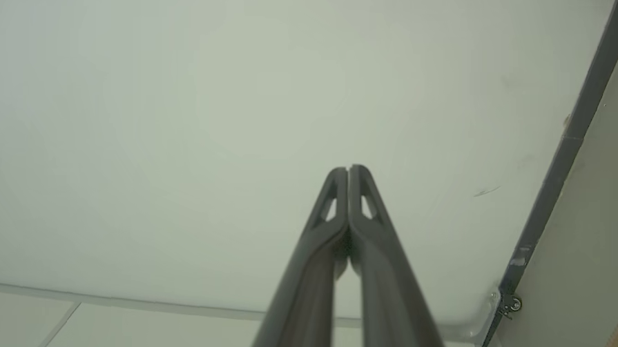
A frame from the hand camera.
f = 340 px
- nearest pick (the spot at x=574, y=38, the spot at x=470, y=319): the spot at x=574, y=38
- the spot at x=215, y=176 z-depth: 86.5 cm
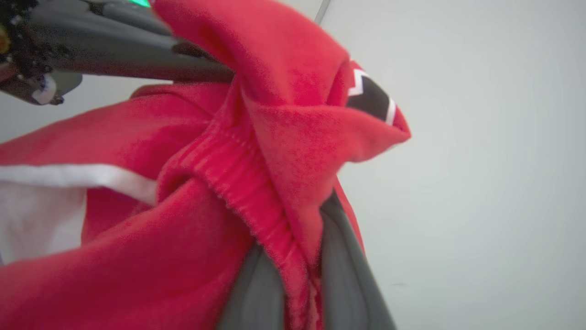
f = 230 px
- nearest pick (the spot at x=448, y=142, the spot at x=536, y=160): the spot at x=536, y=160
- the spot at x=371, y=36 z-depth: 74.8 cm
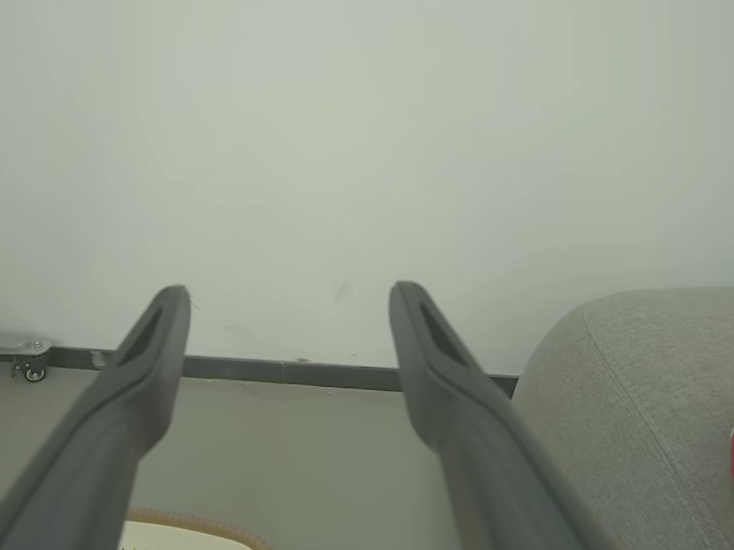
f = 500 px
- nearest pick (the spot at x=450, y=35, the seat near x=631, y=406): the seat near x=631, y=406
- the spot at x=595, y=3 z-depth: 68.6 cm
